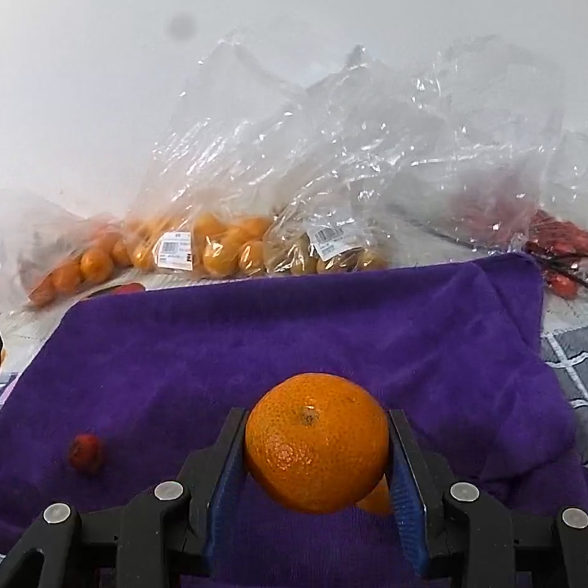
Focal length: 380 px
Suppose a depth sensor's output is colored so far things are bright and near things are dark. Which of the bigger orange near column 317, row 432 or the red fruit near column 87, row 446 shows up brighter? The red fruit
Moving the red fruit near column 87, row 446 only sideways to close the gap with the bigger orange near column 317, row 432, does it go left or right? Right
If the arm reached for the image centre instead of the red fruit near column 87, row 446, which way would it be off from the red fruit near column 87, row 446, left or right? Right
